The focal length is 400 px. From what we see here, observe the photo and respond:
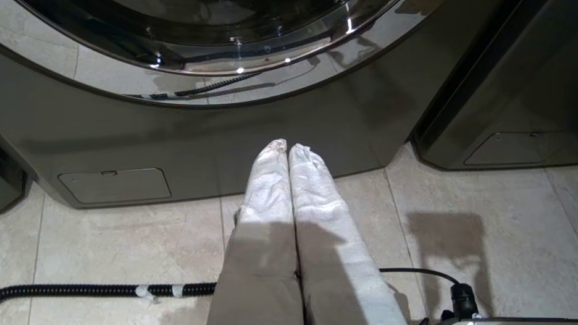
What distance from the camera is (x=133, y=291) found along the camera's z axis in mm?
637

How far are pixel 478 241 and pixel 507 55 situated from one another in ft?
1.153

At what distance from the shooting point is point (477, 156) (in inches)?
30.82

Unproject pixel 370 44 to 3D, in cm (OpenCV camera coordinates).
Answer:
(9.0, -13.3, 47.3)

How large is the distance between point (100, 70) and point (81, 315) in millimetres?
441

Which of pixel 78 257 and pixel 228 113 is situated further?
pixel 78 257

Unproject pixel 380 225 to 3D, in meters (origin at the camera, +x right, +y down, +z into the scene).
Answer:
(0.168, 0.118, 0.767)

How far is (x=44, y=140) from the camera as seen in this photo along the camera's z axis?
50.5 cm

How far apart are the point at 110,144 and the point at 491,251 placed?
681mm

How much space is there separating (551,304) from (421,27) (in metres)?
0.563

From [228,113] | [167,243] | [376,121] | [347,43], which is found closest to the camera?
[347,43]

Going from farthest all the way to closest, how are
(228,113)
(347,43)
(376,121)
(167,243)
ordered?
(167,243) → (376,121) → (228,113) → (347,43)

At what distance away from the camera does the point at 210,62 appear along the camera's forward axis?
0.436 meters

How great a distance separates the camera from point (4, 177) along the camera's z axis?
0.639 m

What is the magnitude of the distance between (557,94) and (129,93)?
601 mm

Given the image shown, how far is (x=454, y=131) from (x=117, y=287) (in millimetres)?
631

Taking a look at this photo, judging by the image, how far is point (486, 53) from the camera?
608 mm

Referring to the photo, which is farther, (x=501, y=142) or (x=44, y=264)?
(x=501, y=142)

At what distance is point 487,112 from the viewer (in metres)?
0.670

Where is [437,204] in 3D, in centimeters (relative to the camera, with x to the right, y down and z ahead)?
(28.2, 8.2, 80.2)

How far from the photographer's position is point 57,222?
694mm

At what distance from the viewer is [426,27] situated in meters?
0.483

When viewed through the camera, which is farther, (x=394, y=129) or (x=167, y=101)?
(x=394, y=129)
